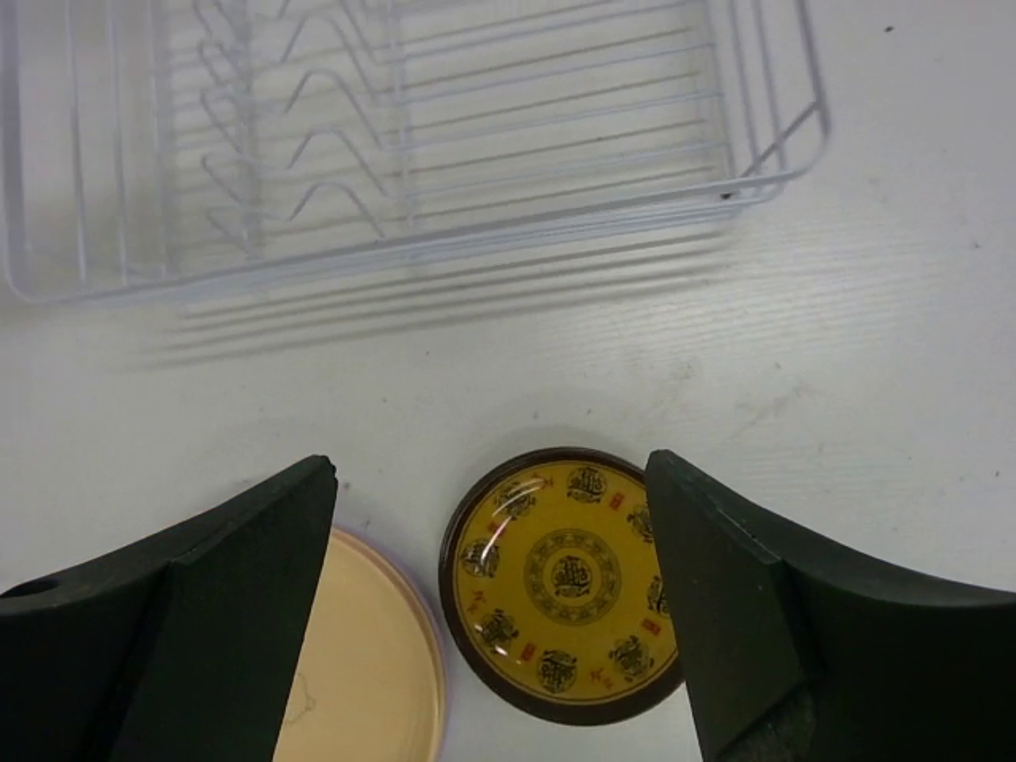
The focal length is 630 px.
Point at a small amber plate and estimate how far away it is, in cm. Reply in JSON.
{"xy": [551, 588], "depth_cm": 35.9}
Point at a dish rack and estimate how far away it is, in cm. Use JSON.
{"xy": [202, 146], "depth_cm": 43.4}
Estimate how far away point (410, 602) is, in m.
0.35
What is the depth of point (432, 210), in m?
0.40
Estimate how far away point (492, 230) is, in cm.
39.7
